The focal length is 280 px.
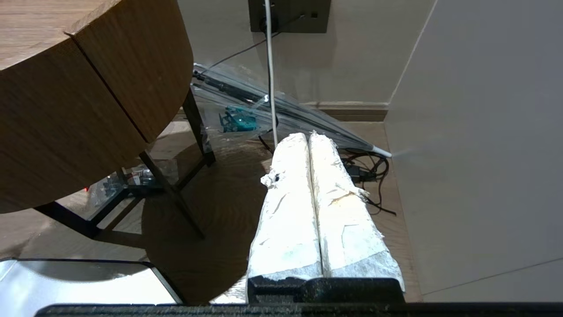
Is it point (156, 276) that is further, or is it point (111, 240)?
point (111, 240)

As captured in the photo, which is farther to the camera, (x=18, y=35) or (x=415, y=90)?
(x=415, y=90)

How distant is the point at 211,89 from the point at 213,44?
0.117 meters

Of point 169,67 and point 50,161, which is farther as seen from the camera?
point 169,67

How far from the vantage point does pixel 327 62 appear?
0.744 metres

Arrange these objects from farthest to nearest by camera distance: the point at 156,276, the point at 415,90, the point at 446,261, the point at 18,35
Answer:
the point at 415,90 → the point at 446,261 → the point at 156,276 → the point at 18,35

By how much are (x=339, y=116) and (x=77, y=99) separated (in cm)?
77.8

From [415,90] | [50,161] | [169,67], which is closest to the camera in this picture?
[50,161]

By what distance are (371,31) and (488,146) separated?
37.5 cm

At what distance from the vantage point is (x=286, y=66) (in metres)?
0.757

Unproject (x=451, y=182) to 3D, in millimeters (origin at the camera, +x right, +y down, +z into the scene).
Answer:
(333, 42, 546)

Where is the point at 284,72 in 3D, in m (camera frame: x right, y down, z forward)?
(0.010, -0.244, 0.780)

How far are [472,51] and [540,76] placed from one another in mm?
153

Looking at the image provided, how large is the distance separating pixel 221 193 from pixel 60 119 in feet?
1.861

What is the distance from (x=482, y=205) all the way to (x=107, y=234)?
0.846 meters

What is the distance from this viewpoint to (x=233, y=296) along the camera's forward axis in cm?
67.4

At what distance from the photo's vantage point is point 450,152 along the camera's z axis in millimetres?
548

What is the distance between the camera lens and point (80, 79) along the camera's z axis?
242 millimetres

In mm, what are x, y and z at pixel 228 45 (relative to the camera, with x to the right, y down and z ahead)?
(-131, -288, 699)

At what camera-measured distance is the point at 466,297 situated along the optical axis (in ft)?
1.656

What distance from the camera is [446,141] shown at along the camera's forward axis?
1.855 feet

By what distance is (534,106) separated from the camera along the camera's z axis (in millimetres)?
360

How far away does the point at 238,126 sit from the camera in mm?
760
